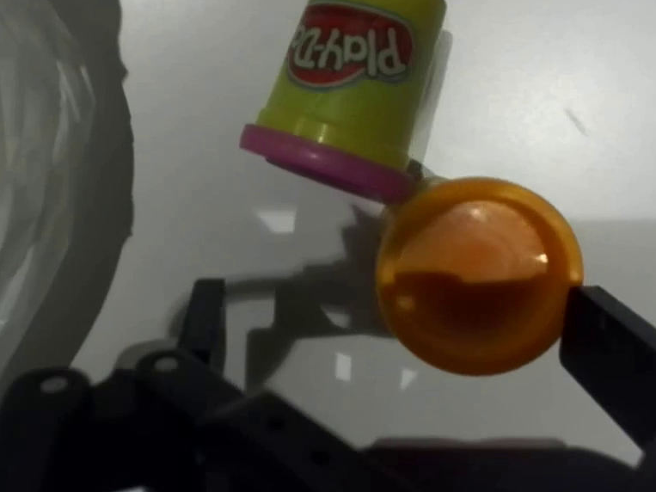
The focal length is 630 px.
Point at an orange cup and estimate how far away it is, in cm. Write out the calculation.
Position in the image: (478, 259)
Edge pixels: (448, 371), (506, 181)
Span in the image = √((506 - 448)² + (371 - 181)²) = 199 px
True span ≈ 5.0 cm
Distance from the camera = focal length × true span / span in the image = 630 × 5.0 / 199 = 15.8 cm
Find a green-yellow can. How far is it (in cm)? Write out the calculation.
Position in the image: (329, 132)
Edge pixels: (287, 50), (422, 98)
Span in the image = √((422 - 287)² + (98 - 50)²) = 143 px
True span ≈ 3.8 cm
Distance from the camera = focal length × true span / span in the image = 630 × 3.8 / 143 = 16.7 cm
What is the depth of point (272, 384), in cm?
23.1
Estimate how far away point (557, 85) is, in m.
0.20
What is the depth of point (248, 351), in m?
0.23
